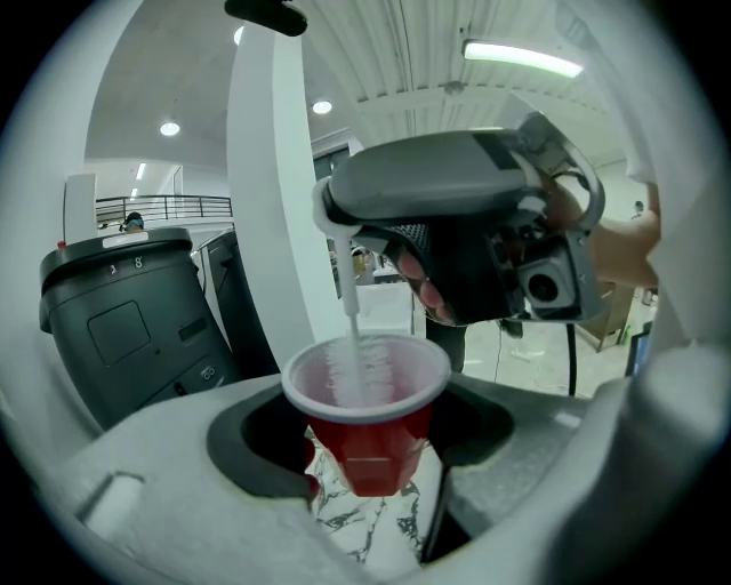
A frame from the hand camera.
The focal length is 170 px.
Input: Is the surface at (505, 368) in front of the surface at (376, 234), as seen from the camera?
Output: nope
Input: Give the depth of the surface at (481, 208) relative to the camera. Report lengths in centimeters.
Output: 6.0
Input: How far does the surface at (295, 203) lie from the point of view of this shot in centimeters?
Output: 46.0
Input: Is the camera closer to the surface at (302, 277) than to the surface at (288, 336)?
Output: yep
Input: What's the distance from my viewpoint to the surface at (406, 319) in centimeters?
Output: 78.0
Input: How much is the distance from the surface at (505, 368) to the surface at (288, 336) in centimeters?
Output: 187.5
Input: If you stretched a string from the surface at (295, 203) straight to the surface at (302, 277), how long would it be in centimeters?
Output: 22.0
